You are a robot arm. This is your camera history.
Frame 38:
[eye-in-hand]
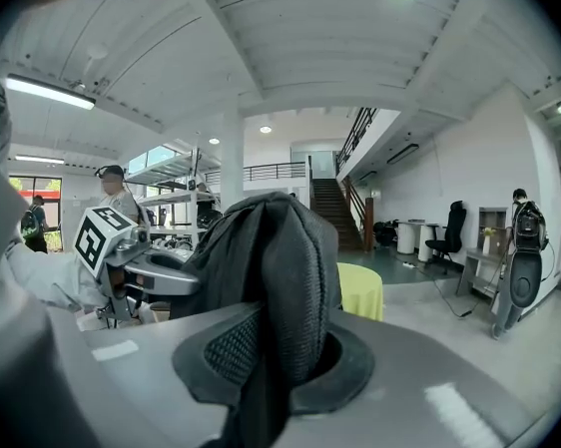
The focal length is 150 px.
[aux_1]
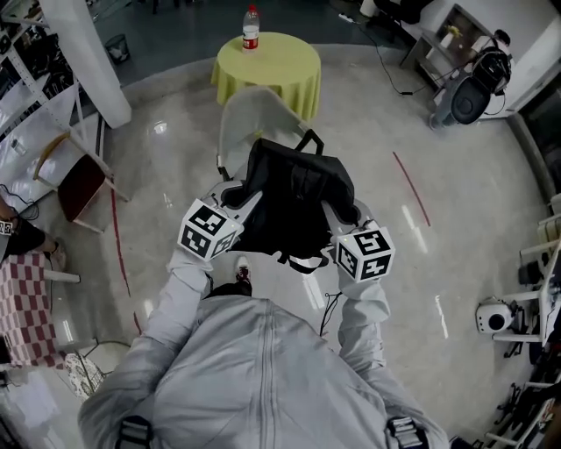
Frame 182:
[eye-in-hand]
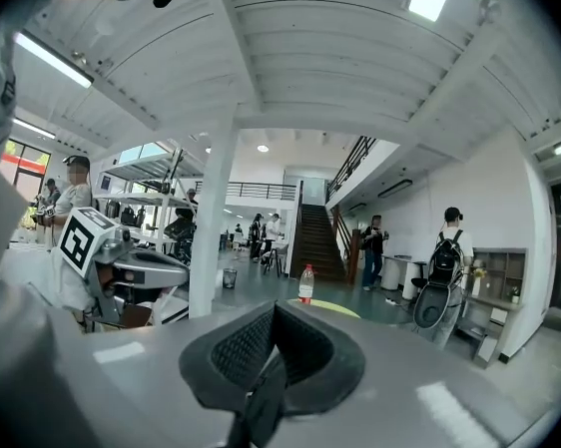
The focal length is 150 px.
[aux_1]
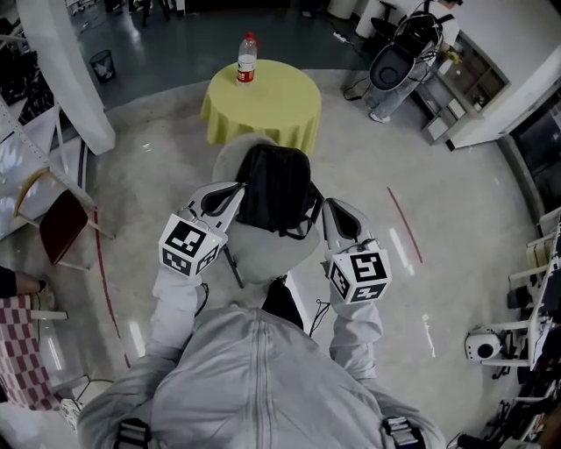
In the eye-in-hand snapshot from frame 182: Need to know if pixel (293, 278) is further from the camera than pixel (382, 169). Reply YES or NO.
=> YES
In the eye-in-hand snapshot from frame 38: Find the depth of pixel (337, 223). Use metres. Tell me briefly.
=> Measured from the camera, pixel (337, 223) is 4.34 metres away.
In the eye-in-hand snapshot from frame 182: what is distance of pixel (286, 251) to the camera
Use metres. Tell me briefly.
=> From the lens, pixel (286, 251) is about 3.50 metres away.
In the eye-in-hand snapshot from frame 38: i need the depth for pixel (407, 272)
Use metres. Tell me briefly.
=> The camera is separated from pixel (407, 272) by 1.91 metres.
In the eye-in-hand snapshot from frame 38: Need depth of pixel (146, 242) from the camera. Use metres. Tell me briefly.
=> Seen from the camera, pixel (146, 242) lies at a depth of 0.20 metres.
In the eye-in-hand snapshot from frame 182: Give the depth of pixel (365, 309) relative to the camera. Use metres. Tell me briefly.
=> The z-distance from the camera to pixel (365, 309) is 1.87 metres.
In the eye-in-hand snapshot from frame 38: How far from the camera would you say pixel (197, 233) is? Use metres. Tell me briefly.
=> Pixel (197, 233) lies at roughly 1.44 metres from the camera.
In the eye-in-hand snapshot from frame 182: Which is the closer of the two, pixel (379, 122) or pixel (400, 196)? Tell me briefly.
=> Weighing pixel (379, 122) against pixel (400, 196) for camera distance, the nearer is pixel (379, 122).
